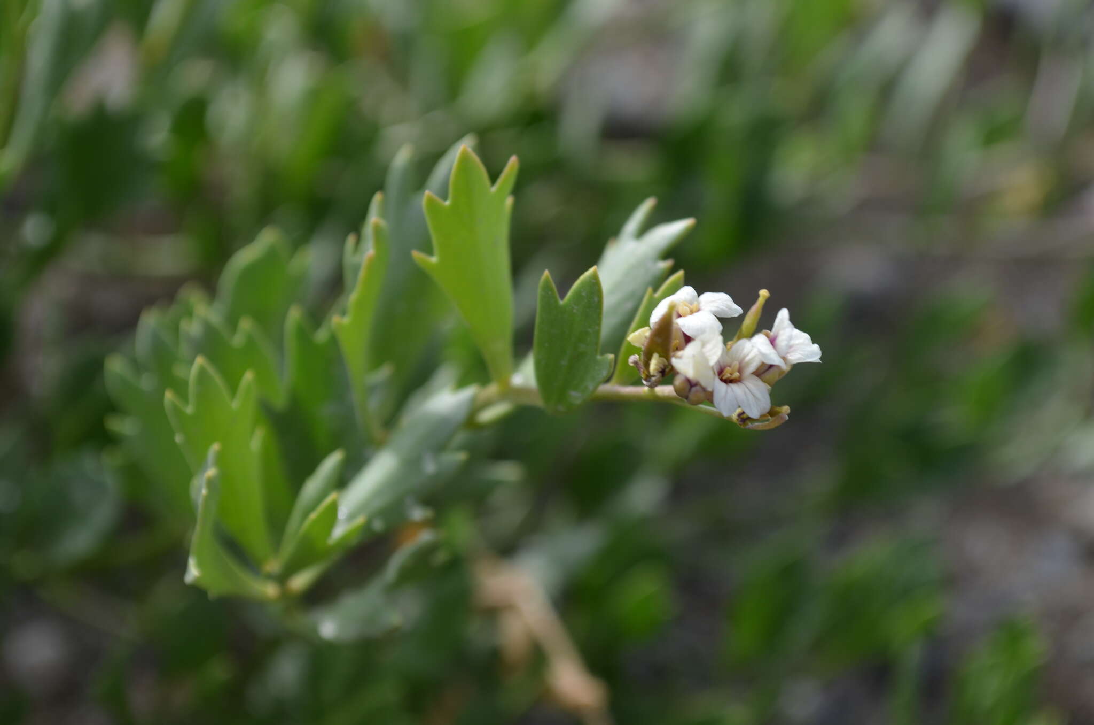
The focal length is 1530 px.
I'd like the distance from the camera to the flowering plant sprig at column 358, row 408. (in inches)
The flowering plant sprig at column 358, row 408 sits about 7.1 inches away.
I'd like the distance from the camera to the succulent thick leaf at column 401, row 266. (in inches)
The succulent thick leaf at column 401, row 266 sits about 7.4 inches away.
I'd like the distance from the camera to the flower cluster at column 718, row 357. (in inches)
The flower cluster at column 718, row 357 sits about 5.9 inches away.
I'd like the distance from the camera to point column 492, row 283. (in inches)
Point column 492, row 283 sits about 6.6 inches away.
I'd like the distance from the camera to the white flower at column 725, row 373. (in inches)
The white flower at column 725, row 373 sits about 5.9 inches away.
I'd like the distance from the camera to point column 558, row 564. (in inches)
Point column 558, row 564 sits about 10.0 inches away.
